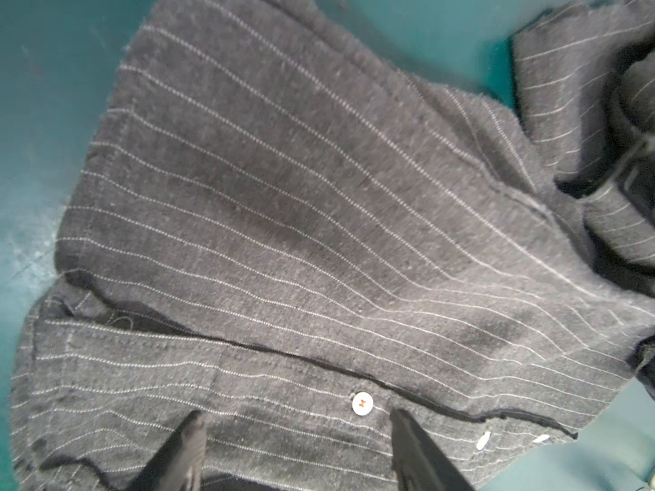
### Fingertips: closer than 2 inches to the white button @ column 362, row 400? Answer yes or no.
no

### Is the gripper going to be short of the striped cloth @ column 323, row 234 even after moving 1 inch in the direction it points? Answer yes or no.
yes

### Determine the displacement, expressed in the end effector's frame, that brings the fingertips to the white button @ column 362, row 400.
1.4 inches right; 1.7 inches down; 1.9 inches forward

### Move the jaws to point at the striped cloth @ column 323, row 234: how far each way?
0.5 inches right; 1.7 inches up

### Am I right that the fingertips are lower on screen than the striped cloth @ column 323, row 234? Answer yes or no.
yes

